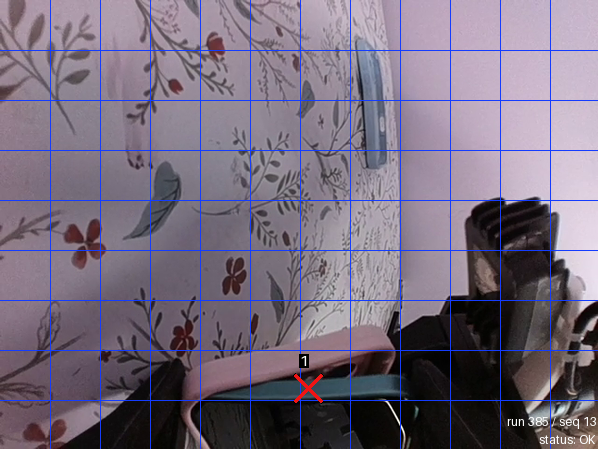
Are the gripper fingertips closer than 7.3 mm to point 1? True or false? False
